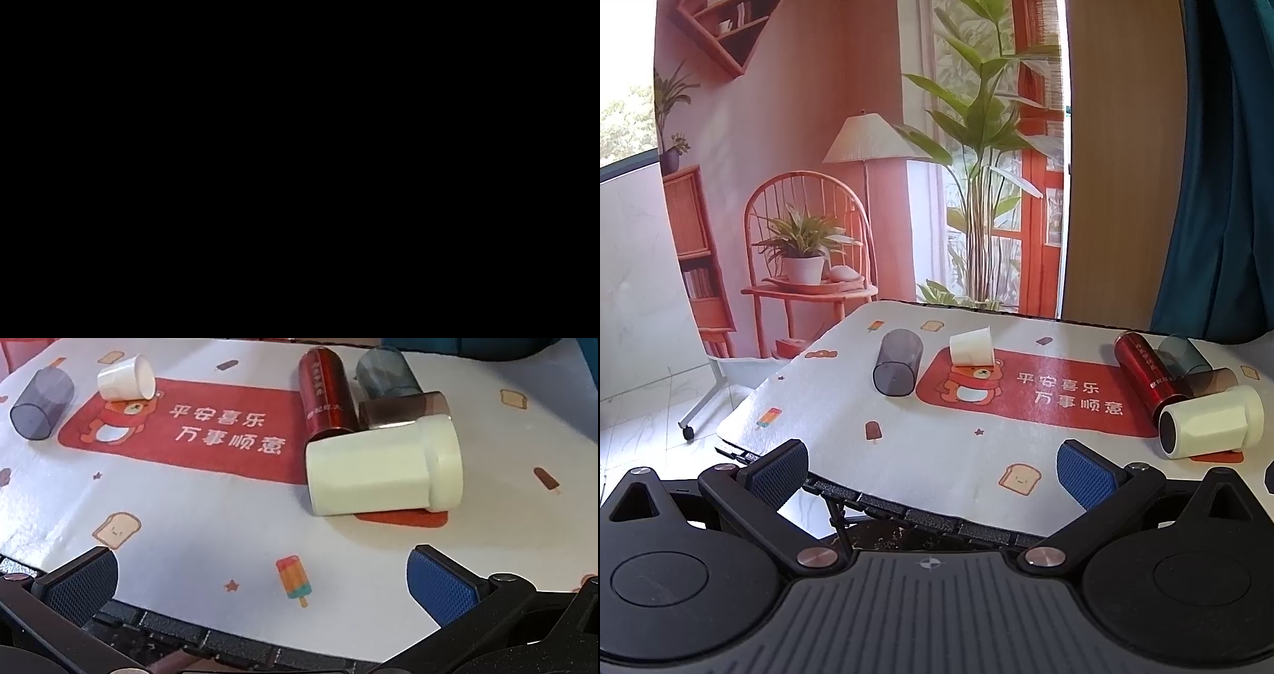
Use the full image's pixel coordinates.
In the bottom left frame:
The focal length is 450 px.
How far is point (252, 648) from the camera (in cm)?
32.5
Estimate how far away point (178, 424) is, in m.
0.571
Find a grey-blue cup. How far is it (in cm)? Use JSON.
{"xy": [389, 373], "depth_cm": 52.1}
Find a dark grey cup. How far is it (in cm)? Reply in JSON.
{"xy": [42, 406], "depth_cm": 54.1}
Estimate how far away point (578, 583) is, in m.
0.322
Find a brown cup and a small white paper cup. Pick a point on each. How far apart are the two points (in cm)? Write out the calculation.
Brown cup: at (403, 410), depth ~ 45.7 cm
Small white paper cup: at (126, 379), depth ~ 59.1 cm
Gap in the image plane ~ 33.9 cm
Depth gap = 59.1 - 45.7 = 13.4 cm
Total distance = sqrt(gap in the image plane**2 + depth gap**2) = sqrt(33.9**2 + 13.4**2) = 36.5 cm
